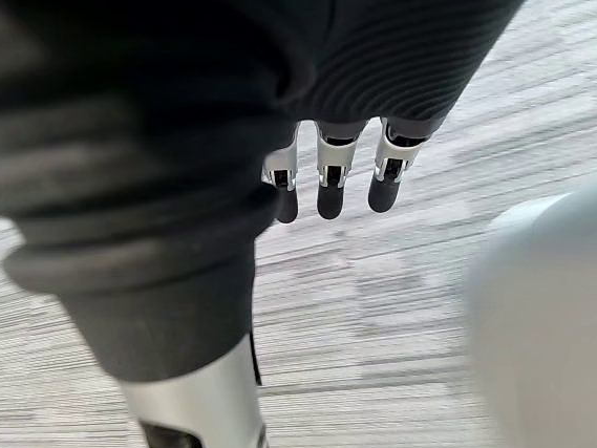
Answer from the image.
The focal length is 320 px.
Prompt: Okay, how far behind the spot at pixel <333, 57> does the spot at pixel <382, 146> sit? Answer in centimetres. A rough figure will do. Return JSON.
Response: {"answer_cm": 8}

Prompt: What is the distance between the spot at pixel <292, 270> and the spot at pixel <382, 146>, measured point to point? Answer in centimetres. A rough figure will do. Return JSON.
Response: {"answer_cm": 50}

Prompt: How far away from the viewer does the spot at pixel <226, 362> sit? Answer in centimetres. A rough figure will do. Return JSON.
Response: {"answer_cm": 6}

